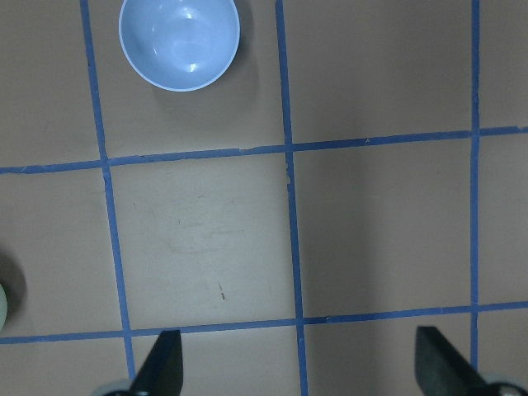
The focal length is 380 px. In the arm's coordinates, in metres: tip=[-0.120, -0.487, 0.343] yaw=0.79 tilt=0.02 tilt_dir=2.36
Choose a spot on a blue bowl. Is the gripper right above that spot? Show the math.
Blue bowl: at (178, 43)
Spot straight below the gripper: (277, 217)
Offset right in the image ≈ -0.118 m
Offset up in the image ≈ 0.223 m
Image right, in the arm's axes = (cos(yaw), sin(yaw)) = (cos(0.79), sin(0.79)) = (0.704, 0.710)
Image up, in the arm's axes = (-sin(yaw), cos(yaw)) = (-0.710, 0.704)
Move = offset right · image right + offset up · image up = -0.118 · (0.704, 0.710) + 0.223 · (-0.710, 0.704) = (-0.241, 0.073) m
Target = tip + move = (-0.120, -0.487) + (-0.241, 0.073) = (-0.361, -0.414) m
Distance to move = √((-0.241)² + 0.073²) = 0.252 m
Lined up (within 0.02 m)? 0.252 ≥ 0.02, so no
